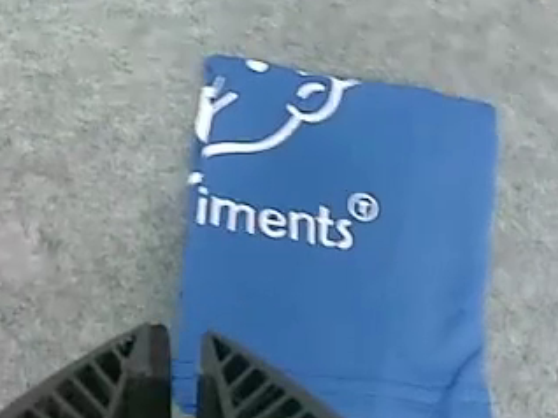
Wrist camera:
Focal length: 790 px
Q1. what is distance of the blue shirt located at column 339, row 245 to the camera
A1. 35.5 centimetres.

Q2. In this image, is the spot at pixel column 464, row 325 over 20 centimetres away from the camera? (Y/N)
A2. Y.

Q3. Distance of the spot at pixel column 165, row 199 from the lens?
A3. 36.4 centimetres.

